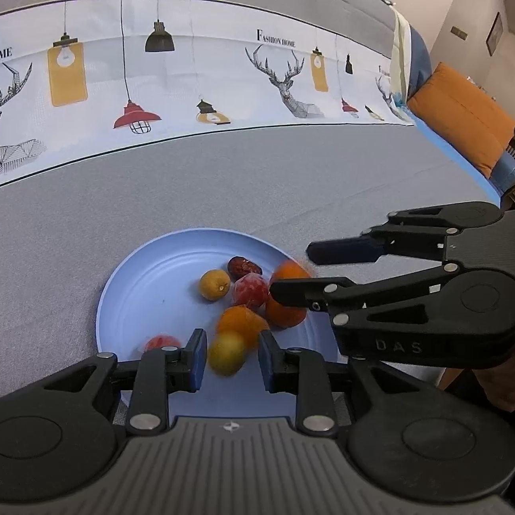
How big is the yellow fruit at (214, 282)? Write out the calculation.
Physical span ≈ 2.7 cm
Edge pixels: (214, 269), (214, 300)
Span in the image = 300 − 269 = 31 px
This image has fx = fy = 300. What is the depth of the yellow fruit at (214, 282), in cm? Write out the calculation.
Distance from the camera = focal length × physical span / span in the image = 300 × 2.7 / 31 = 26.1 cm
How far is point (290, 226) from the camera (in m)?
0.353
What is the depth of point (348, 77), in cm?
72.5
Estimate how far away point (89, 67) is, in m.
0.351
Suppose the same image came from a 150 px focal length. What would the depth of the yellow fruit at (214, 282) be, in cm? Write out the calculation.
Distance from the camera = focal length × physical span / span in the image = 150 × 2.7 / 31 = 13.1 cm
